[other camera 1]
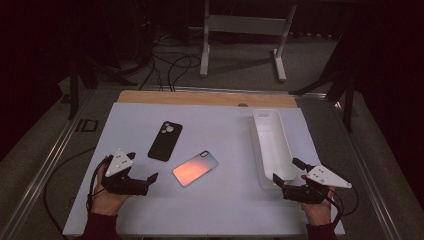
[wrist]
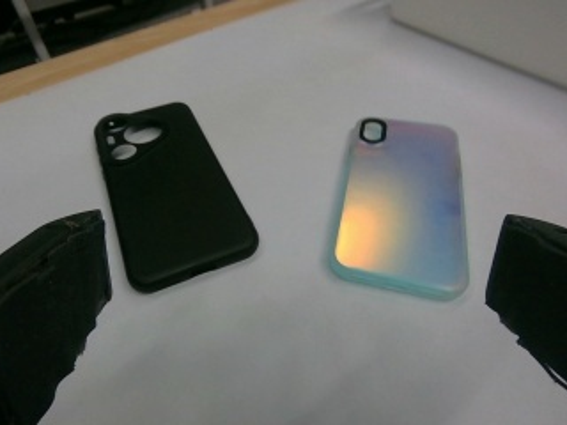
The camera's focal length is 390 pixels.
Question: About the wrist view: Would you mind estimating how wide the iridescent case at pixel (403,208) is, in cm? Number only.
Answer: 7.8

